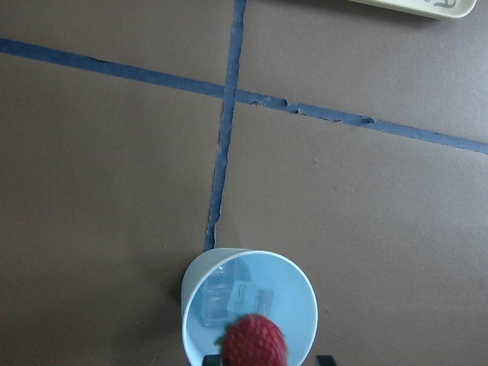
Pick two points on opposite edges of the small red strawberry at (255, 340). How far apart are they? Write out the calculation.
Real size ≈ 2.9 cm
Endpoints: (221, 340), (284, 340)
Size in pixels = 284 - 221 = 63 px
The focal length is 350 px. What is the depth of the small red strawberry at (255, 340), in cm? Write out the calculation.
Distance = focal length * real size / size in pixels = 350 * 2.9 / 63 = 16.1 cm
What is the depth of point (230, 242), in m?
0.274
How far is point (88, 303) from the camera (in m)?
0.243
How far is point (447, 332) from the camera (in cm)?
33.1
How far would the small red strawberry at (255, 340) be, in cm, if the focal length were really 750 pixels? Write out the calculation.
Distance = focal length * real size / size in pixels = 750 * 2.9 / 63 = 34.5 cm
